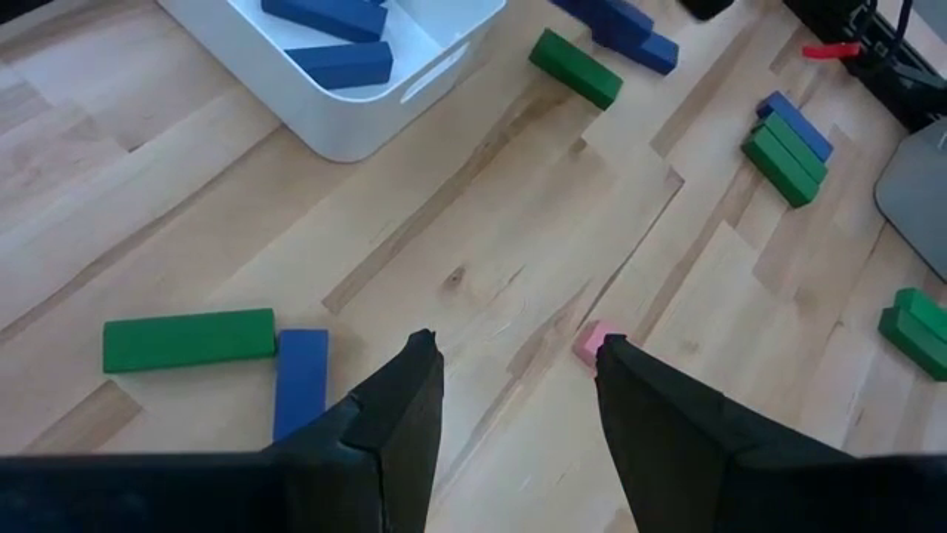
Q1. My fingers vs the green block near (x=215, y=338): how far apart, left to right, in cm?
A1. Left by 14.2 cm.

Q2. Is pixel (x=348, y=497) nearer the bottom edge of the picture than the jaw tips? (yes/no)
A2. Yes.

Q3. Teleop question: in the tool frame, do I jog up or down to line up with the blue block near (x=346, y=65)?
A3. Up.

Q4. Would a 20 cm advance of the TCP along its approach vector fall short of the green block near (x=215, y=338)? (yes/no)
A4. No.

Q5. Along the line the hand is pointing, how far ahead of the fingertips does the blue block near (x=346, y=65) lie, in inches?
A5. 8.8 in.

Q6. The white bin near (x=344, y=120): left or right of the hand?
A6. Left.

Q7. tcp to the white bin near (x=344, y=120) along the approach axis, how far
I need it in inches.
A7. 6.2 in.

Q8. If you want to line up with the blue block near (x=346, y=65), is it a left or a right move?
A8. Left.

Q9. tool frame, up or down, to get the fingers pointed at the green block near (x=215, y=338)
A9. Down.

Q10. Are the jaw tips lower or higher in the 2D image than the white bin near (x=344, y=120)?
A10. Lower.

